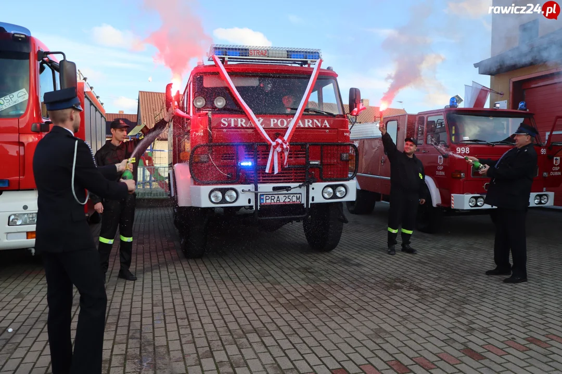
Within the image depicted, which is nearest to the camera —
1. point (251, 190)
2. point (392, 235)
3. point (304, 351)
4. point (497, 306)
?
point (304, 351)

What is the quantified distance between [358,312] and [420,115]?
5.70 m

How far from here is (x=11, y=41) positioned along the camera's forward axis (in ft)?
17.9

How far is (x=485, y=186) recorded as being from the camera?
7926 mm

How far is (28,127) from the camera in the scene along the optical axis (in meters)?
5.32

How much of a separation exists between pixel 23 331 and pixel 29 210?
1.87 meters

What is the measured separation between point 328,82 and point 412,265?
3.00 meters

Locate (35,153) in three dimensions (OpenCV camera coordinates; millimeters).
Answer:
(-1543, -211, 2775)

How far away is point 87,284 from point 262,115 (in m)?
3.78

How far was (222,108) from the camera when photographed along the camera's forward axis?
605 centimetres

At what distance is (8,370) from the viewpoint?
127 inches

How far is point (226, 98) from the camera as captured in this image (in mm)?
6133

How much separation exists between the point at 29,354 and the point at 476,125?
7805 millimetres

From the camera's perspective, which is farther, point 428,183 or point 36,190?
point 428,183

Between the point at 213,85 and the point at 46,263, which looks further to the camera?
the point at 213,85

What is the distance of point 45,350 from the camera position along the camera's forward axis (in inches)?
140

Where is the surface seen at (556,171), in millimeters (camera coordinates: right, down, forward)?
(5231, -302, 8414)

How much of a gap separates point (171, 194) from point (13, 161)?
287 cm

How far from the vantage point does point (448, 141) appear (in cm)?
814

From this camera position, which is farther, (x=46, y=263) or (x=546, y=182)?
(x=546, y=182)

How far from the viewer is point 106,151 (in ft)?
18.2

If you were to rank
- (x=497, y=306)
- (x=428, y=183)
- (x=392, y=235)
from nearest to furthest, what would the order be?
(x=497, y=306)
(x=392, y=235)
(x=428, y=183)

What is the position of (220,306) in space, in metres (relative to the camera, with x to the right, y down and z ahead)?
(-0.63, 1.25, 4.61)
